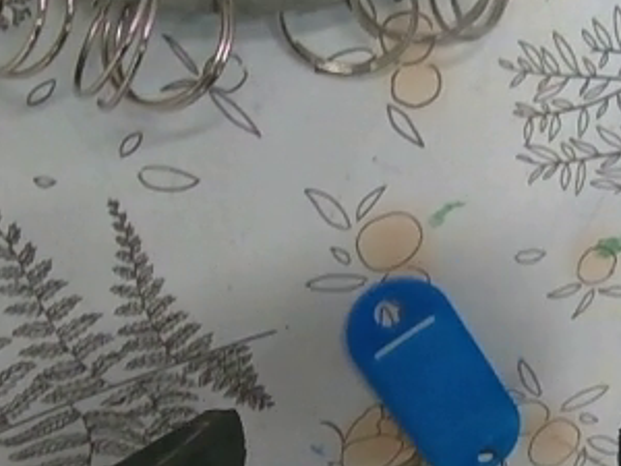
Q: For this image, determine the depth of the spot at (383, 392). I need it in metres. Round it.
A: approximately 0.16m
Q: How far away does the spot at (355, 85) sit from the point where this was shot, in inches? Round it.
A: approximately 6in
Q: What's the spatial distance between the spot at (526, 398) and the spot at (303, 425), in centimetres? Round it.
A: approximately 5cm
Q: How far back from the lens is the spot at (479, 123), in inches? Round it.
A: approximately 6in
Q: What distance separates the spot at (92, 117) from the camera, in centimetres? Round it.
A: approximately 14cm
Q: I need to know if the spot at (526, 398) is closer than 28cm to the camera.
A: yes
